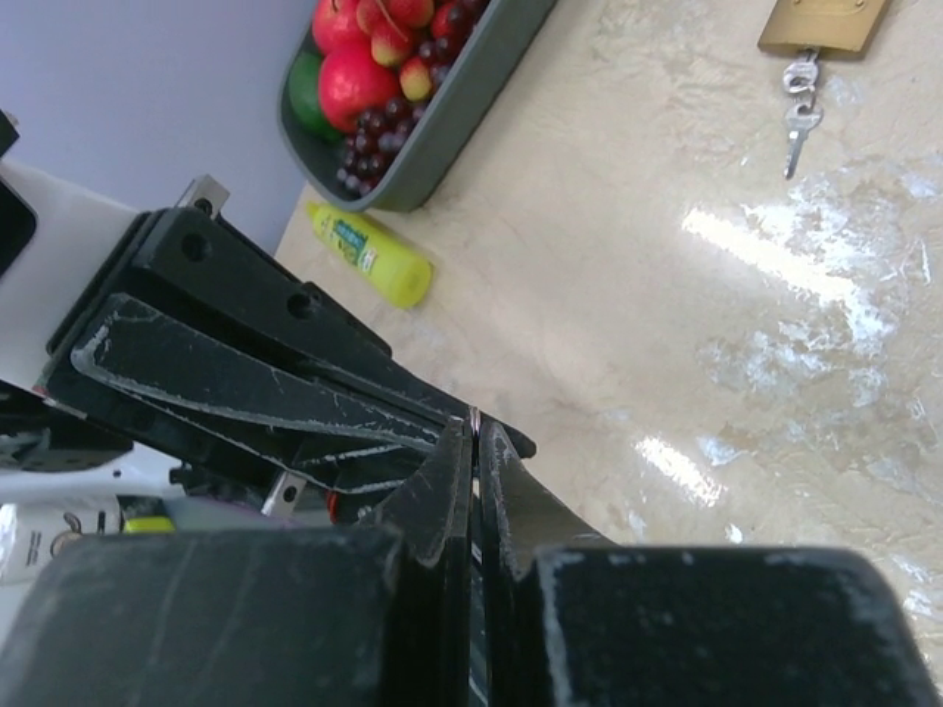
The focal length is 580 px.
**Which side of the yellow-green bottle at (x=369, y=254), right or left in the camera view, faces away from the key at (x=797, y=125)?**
left

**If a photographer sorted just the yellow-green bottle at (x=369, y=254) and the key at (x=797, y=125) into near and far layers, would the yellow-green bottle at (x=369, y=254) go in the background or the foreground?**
the background

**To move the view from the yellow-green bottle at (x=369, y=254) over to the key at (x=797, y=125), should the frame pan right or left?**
right

